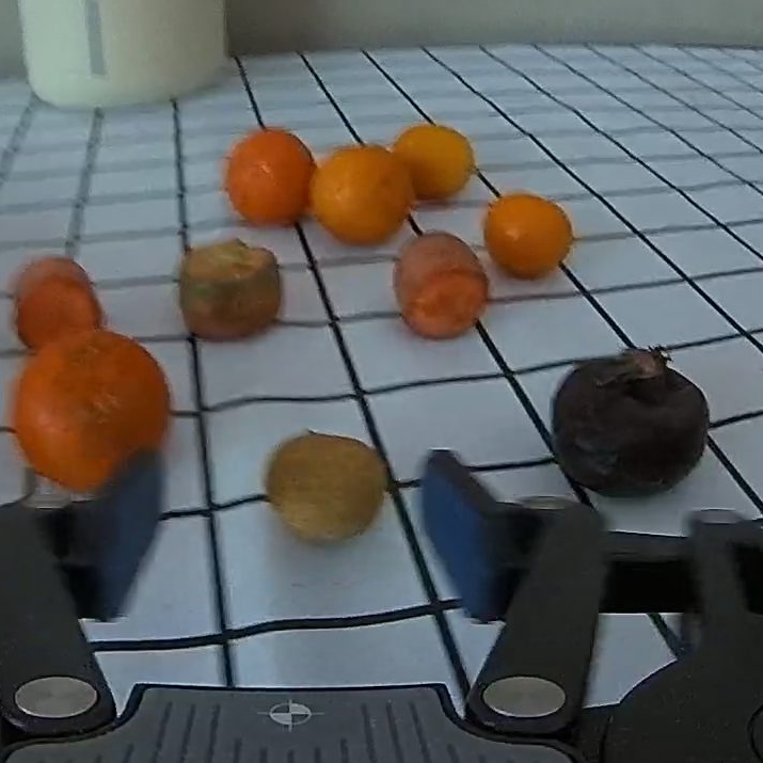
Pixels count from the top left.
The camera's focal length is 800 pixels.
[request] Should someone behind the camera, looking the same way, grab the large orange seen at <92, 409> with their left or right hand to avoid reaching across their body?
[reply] left
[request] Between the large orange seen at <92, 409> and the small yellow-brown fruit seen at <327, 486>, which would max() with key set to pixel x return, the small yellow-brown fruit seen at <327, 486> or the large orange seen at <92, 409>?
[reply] the small yellow-brown fruit
